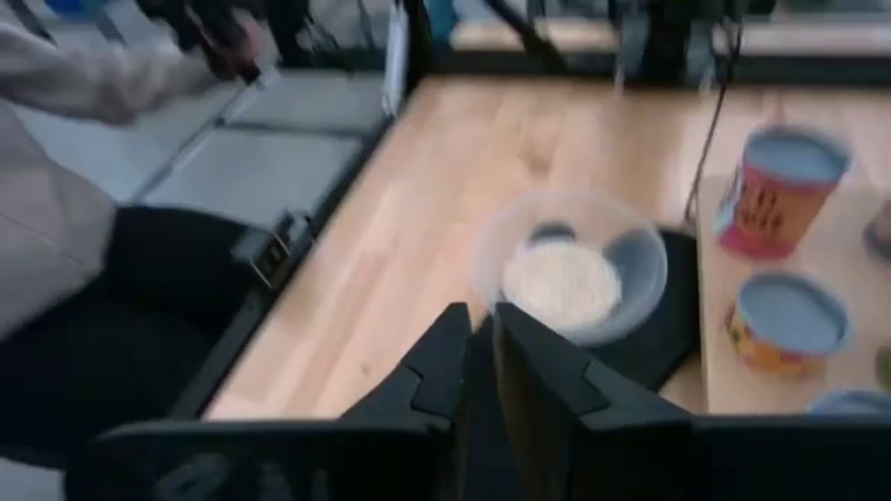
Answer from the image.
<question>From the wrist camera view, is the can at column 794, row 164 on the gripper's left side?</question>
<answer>No</answer>
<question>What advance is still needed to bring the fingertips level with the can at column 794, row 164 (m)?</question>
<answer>0.219</answer>
